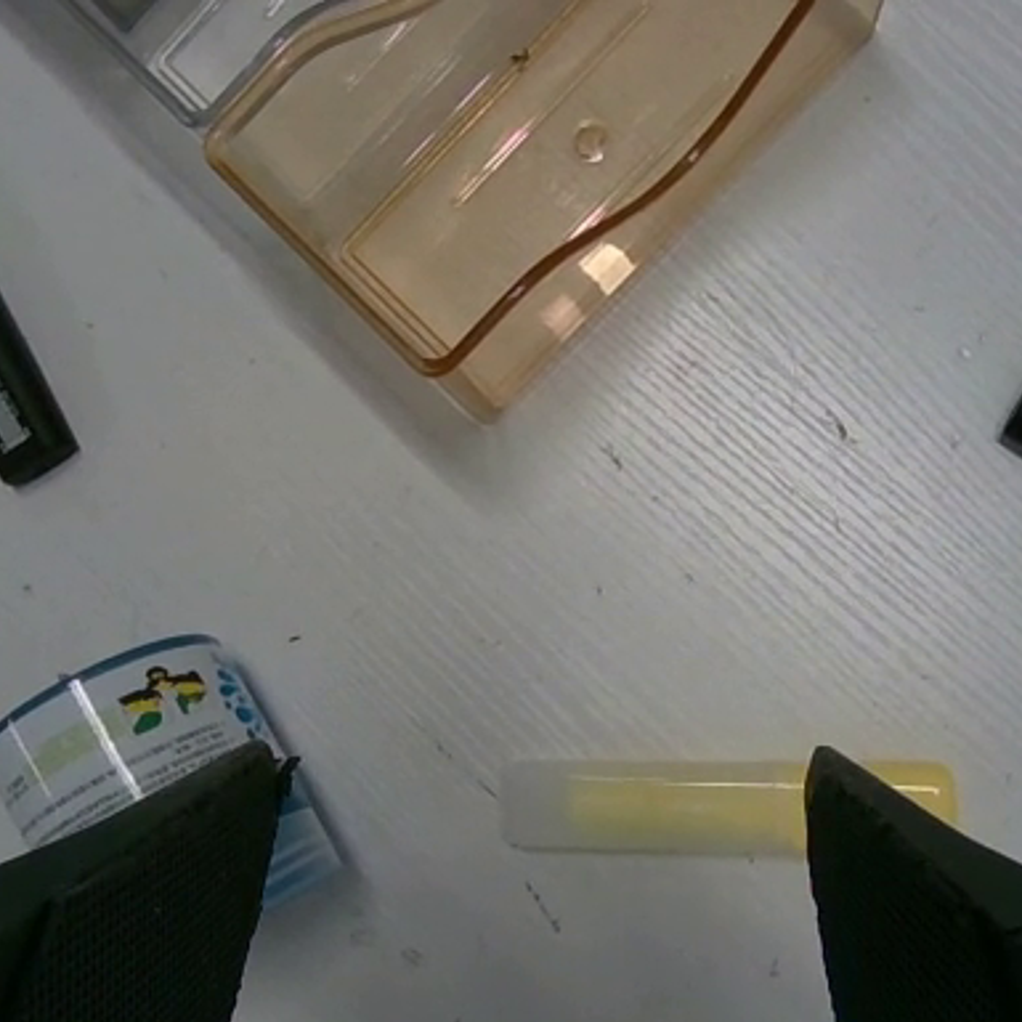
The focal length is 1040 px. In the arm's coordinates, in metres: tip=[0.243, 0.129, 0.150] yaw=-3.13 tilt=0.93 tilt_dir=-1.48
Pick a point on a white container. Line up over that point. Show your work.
White container: at (131, 755)
Where the gripper would land: (612, 734)
Offset right in the image ≈ -0.106 m
Offset up in the image ≈ -0.005 m
Image right, in the arm's axes = (cos(yaw), sin(yaw)) = (cos(-3.13), sin(-3.13)) = (-1.000, -0.012)
Image up, in the arm's axes = (-sin(yaw), cos(yaw)) = (0.012, -1.000)
Move = offset right × image right + offset up × image up = -0.106 × (-1.000, -0.012) + (-0.005) × (0.012, -1.000) = (0.106, 0.006) m
Target = tip + move = (0.243, 0.129) + (0.106, 0.006) = (0.349, 0.135) m
Length of the move = √(0.106² + 0.006²) = 0.106 m
Lined up to begin with (within 0.02 m)? 0.106 ≥ 0.02, so no
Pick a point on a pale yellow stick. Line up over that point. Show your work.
Pale yellow stick: at (728, 805)
Where the gripper would land: (612, 734)
Offset right in the image ≈ 0.032 m
Offset up in the image ≈ -0.018 m
Image right, in the arm's axes = (cos(yaw), sin(yaw)) = (cos(-3.13), sin(-3.13)) = (-1.000, -0.012)
Image up, in the arm's axes = (-sin(yaw), cos(yaw)) = (0.012, -1.000)
Move = offset right × image right + offset up × image up = 0.032 × (-1.000, -0.012) + (-0.018) × (0.012, -1.000) = (-0.032, 0.018) m
Target = tip + move = (0.243, 0.129) + (-0.032, 0.018) = (0.211, 0.147) m
Length of the move = √((-0.032)² + 0.018²) = 0.037 m
Lined up to begin with (within 0.02 m)? 0.037 ≥ 0.02, so no
